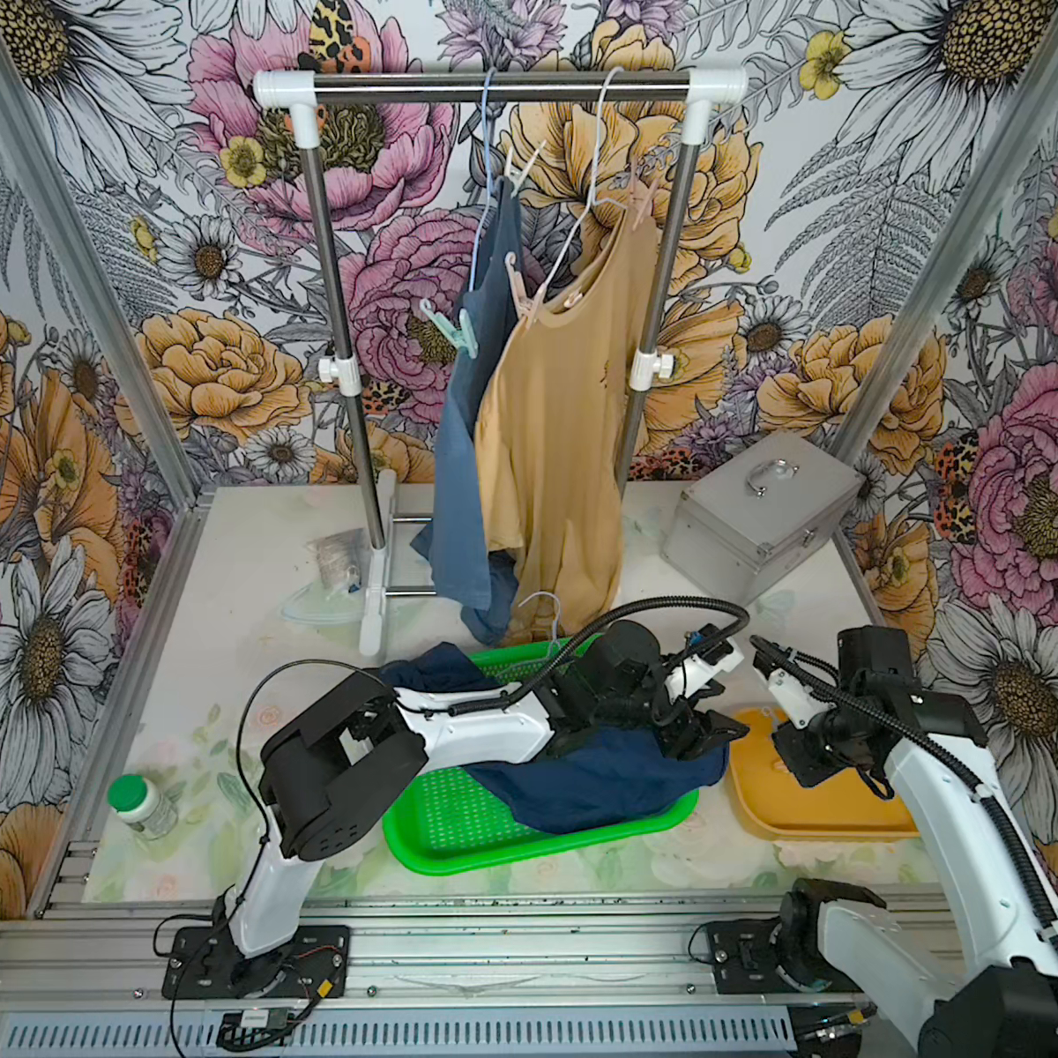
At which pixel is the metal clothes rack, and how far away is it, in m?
(703, 92), 0.599 m
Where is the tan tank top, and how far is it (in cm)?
(560, 375), 69.6 cm
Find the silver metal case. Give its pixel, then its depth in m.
(740, 531), 0.971 m
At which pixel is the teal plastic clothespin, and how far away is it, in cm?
(461, 336), 63.2 cm
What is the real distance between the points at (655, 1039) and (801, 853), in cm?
40.2
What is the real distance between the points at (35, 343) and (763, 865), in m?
1.129
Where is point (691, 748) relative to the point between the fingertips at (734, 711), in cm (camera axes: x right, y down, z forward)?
-6.8, 2.7, -5.7
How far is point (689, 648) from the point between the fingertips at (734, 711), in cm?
15.0
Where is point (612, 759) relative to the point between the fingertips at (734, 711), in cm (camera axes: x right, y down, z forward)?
-13.8, 6.5, 2.7
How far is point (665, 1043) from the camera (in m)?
0.983
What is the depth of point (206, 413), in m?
1.150
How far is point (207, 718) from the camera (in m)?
0.949
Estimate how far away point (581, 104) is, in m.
0.808
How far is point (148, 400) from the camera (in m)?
1.090
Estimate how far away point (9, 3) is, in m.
0.728
